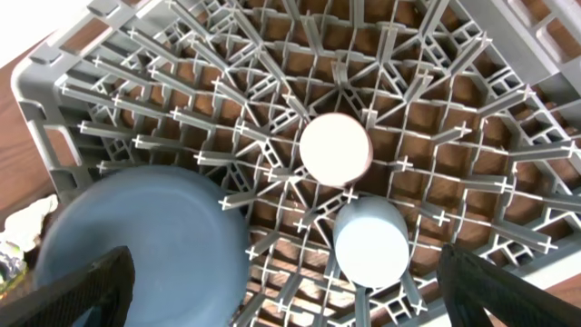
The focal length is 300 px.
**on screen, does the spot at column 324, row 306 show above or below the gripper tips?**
Below

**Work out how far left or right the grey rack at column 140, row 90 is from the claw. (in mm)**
Left 210 millimetres

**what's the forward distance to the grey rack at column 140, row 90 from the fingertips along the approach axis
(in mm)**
344 millimetres

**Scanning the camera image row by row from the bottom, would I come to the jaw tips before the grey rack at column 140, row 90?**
Yes

